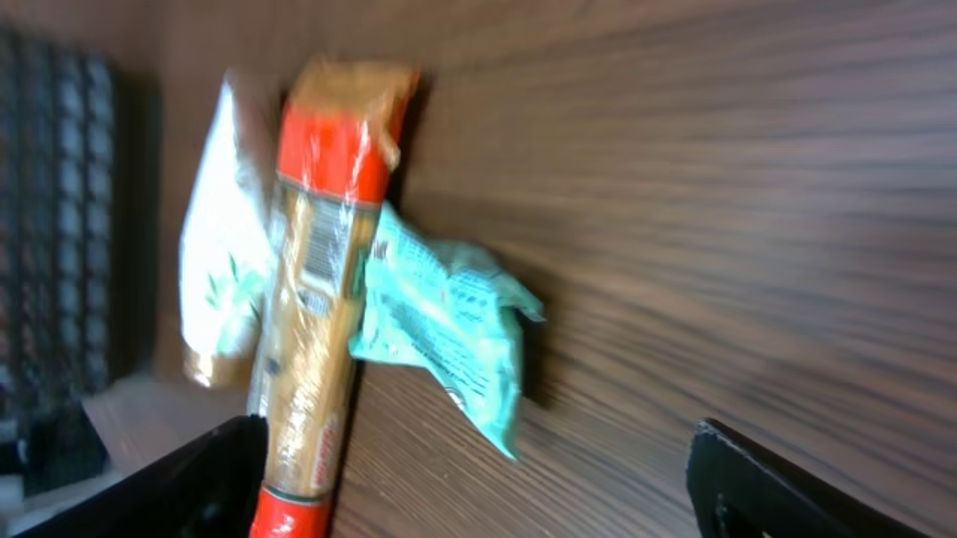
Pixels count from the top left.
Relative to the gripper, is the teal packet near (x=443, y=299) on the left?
yes
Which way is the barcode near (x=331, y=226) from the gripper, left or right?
For the barcode near (x=331, y=226), it's left.
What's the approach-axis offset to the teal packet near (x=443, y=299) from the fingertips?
Approx. 10.5 cm.
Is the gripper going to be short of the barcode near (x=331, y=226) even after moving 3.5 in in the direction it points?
yes
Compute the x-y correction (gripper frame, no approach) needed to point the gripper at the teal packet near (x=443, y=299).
It's 1.3 cm to the left and 2.4 cm down in the gripper's frame.
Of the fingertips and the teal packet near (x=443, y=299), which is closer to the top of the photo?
The teal packet near (x=443, y=299) is closer to the top edge than the fingertips.
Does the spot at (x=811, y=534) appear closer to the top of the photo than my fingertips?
No.
